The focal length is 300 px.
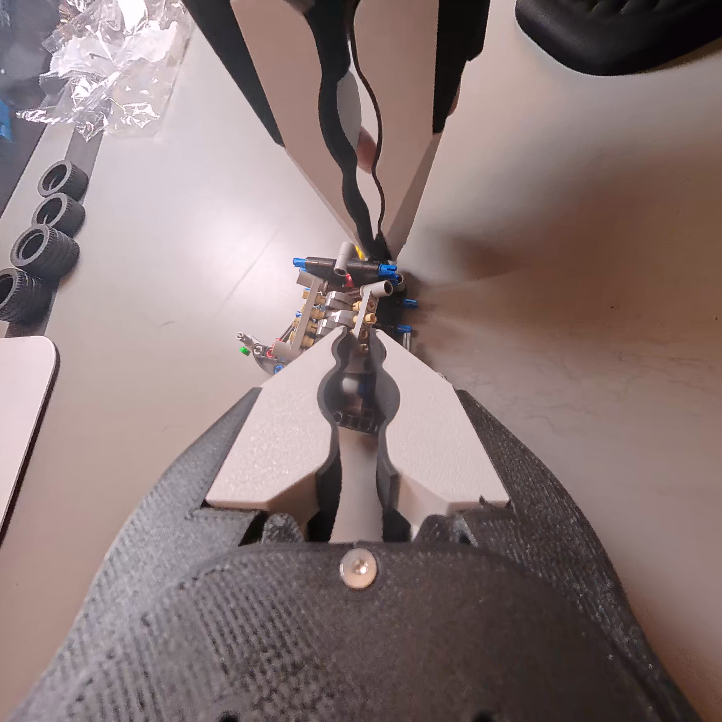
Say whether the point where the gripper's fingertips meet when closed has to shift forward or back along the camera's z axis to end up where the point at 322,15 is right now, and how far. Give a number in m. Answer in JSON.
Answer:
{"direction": "back", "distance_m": 0.054}

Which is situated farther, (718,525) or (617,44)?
(617,44)

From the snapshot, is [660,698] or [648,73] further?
[648,73]

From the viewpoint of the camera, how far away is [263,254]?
218 mm

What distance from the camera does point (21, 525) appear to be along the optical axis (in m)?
0.203

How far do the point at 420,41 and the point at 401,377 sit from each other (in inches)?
3.95

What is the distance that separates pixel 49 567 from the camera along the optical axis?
189mm

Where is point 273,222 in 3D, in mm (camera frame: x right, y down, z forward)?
(-64, -102, 224)

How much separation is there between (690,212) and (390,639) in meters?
0.230

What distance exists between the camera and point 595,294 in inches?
6.12

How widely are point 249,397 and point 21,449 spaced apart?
24.8 centimetres

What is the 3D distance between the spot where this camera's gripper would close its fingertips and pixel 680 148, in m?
0.202

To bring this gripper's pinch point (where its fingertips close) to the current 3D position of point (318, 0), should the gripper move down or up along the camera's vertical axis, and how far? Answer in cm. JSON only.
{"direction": "up", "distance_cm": 10.0}

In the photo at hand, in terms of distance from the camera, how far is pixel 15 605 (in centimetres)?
18.7

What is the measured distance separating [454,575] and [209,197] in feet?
0.972

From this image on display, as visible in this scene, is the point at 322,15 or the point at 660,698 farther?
the point at 322,15

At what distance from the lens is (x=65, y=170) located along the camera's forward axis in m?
0.297

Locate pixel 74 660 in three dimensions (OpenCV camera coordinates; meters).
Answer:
(-0.041, 0.043, 0.043)

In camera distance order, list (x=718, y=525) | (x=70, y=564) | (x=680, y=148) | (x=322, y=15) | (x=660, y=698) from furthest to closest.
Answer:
(x=70, y=564)
(x=680, y=148)
(x=718, y=525)
(x=322, y=15)
(x=660, y=698)

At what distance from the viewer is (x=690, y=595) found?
11.7 cm

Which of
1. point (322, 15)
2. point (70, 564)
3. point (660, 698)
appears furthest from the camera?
point (70, 564)

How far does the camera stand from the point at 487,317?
166 mm

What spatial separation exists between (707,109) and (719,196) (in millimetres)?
57

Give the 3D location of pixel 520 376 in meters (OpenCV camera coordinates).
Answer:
(0.081, 0.008, 0.154)

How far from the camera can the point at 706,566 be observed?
11.8cm

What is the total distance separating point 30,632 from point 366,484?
22.2 centimetres

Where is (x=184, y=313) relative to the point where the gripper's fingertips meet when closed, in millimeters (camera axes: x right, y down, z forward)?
(-129, -21, 68)
